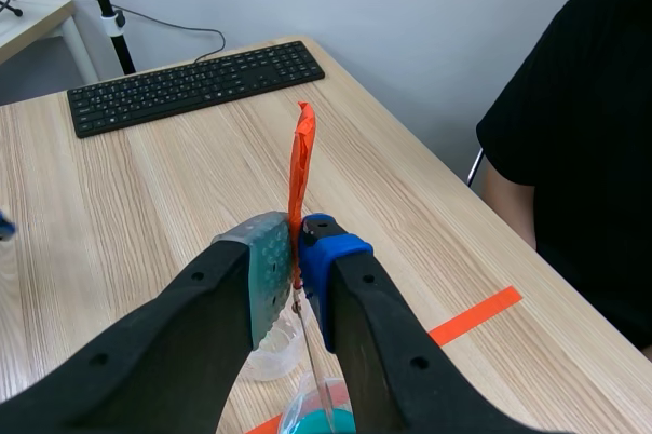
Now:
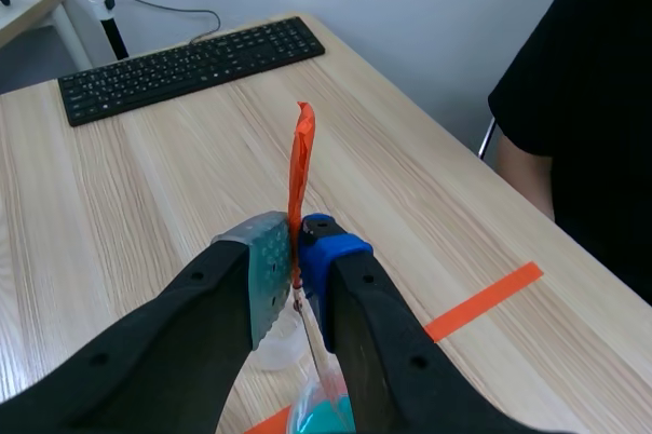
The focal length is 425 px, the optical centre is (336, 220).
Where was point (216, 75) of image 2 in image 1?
[219, 94]
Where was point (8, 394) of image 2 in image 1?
[9, 395]
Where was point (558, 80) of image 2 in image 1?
[542, 117]
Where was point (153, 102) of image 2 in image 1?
[158, 117]
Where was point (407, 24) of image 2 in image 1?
[404, 53]
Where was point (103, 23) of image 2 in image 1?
[112, 39]
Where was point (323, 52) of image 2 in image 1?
[323, 76]
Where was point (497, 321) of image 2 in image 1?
[476, 341]
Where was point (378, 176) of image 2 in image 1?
[370, 199]
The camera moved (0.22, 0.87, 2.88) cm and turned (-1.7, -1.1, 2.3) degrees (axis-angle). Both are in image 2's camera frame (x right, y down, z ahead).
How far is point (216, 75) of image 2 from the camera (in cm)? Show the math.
In image 1: (219, 94)
Lens distortion: small
With the camera's turn undone = (219, 94) rotated by (1.7, 1.1, -2.3) degrees = (221, 86)
Shift in y = 86 - 75 = 11 px
Pixels from centre = 86 - 220 = -134 px
Depth = (focal length * move down - pixels from centre * move ahead) / shift = (425 * 0.87 - (-134) * 2.88) / 11 = (369.75 - (-385.92)) / 11 = 755.67 / 11 = 68.7 cm
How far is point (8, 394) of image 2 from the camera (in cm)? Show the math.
In image 1: (9, 395)
Lens distortion: too large to triangulate
Depth by eye ≈ 38.6 cm
